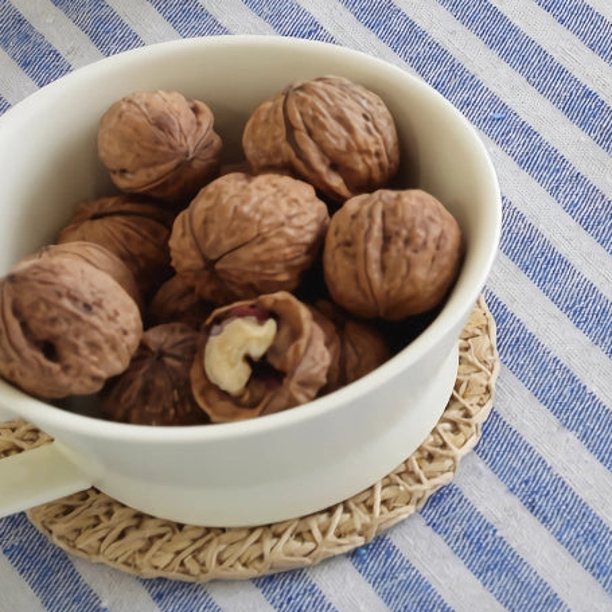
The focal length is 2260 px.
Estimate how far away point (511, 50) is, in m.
0.62
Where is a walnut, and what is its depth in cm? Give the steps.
Position in the image: (248, 236)
Endpoints: (172, 264), (326, 207)
Size in the image = √((326 − 172)² + (264 − 207)²) = 164 px
Actual size ≈ 3.6 cm
Distance from the camera = focal length × actual size ÷ size in the image = 2260 × 3.6 ÷ 164 = 49.6 cm
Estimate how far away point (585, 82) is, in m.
0.61
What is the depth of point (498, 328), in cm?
56.4
